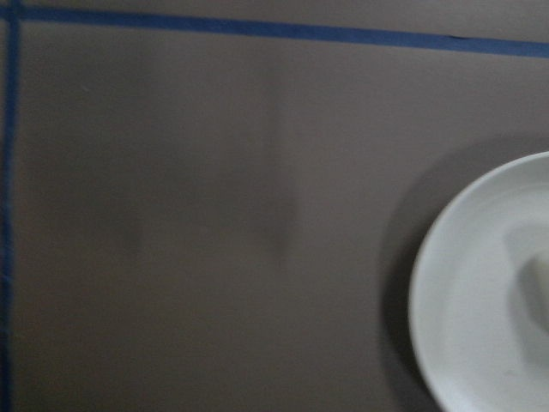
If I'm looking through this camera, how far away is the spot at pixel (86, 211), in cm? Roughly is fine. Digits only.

29

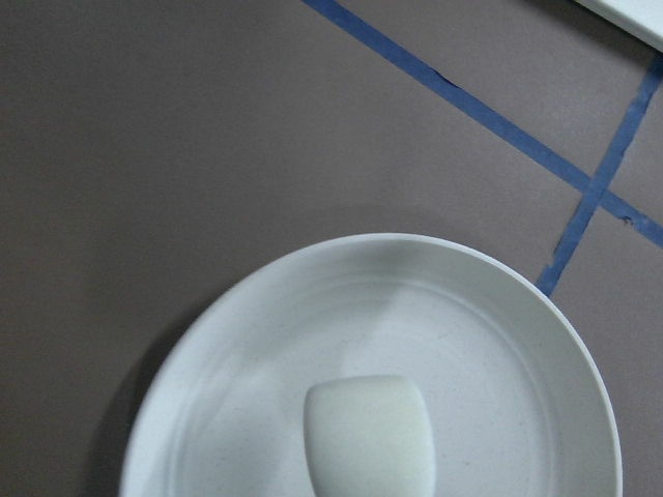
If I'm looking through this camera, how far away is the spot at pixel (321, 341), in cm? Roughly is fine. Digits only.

21

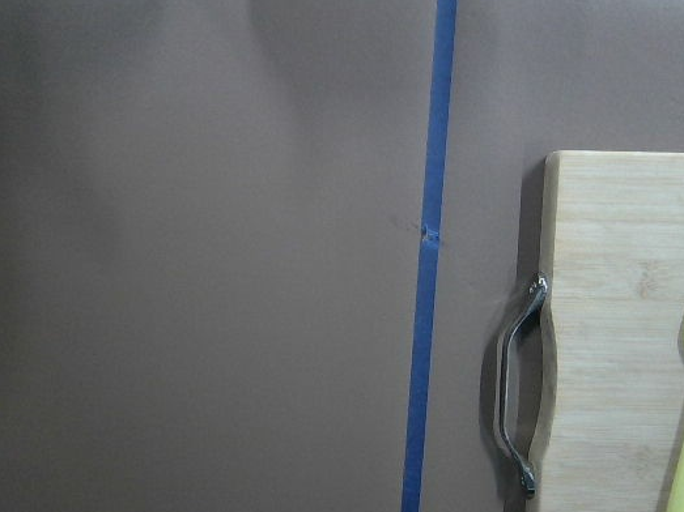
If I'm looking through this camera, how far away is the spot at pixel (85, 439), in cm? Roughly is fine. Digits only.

31

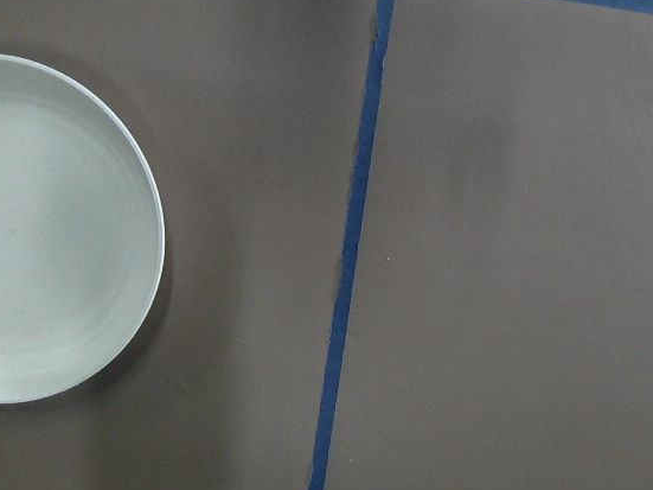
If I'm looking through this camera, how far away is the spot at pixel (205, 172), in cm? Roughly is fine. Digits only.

34

